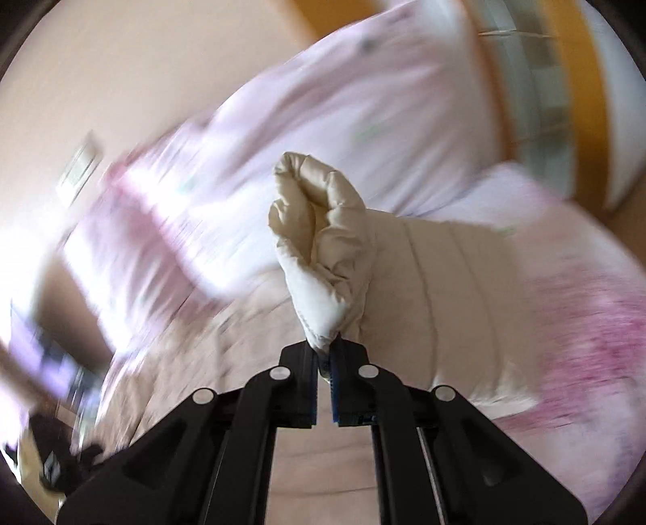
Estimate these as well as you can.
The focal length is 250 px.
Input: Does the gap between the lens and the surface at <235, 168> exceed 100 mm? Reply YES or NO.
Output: YES
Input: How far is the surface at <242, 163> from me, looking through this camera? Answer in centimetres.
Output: 26.9 cm
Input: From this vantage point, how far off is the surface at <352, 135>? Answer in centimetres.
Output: 25.4 cm
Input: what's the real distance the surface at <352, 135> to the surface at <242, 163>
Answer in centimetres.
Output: 13.3 cm
